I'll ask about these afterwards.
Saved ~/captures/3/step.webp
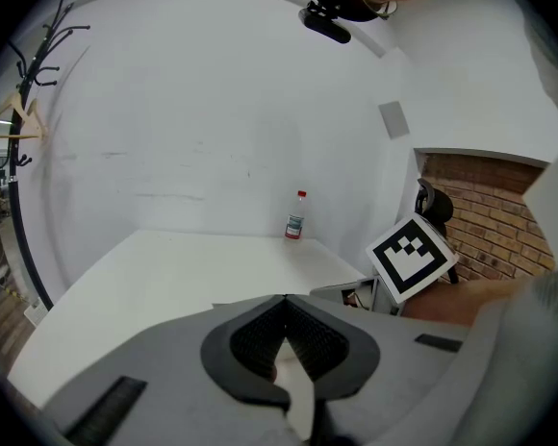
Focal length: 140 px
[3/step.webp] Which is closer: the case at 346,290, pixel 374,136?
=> The case at 346,290.
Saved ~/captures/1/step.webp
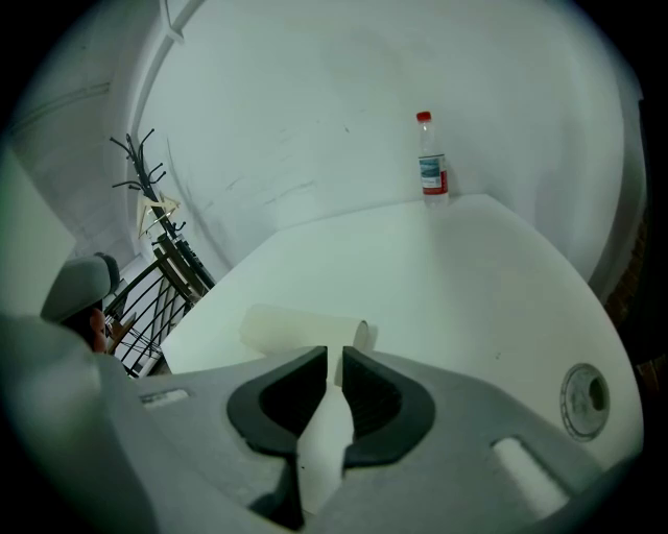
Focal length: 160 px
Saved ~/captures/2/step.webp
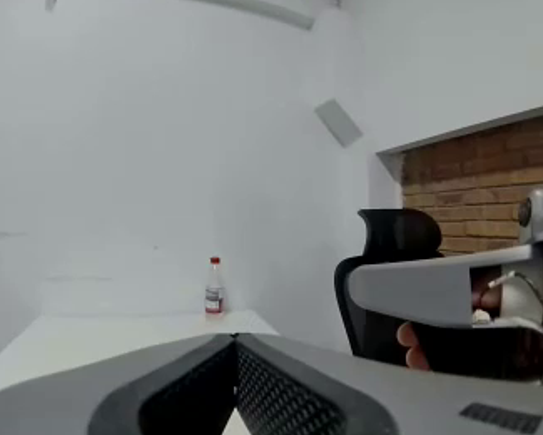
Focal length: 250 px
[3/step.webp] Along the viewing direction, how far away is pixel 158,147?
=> 423mm.
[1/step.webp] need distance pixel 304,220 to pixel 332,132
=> 348mm.
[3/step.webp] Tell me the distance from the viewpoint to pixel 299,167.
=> 624mm.
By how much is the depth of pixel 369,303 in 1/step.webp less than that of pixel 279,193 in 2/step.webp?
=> 874mm.
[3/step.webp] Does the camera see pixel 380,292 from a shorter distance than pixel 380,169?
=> Yep.
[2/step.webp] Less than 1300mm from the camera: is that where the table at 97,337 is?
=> Yep.
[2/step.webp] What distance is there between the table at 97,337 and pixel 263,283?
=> 648mm.
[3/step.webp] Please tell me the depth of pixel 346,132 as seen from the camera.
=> 648mm.
